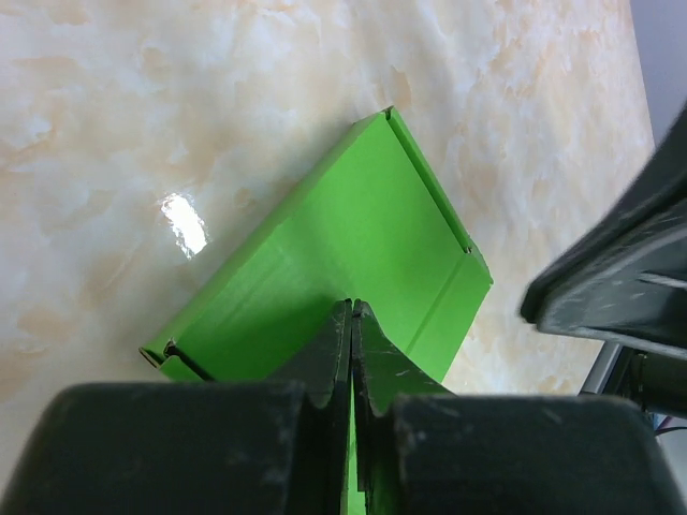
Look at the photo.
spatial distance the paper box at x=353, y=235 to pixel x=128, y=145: 3.2 inches
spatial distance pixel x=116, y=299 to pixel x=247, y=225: 2.0 inches
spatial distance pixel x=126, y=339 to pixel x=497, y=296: 8.5 inches
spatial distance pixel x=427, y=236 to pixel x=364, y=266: 1.6 inches
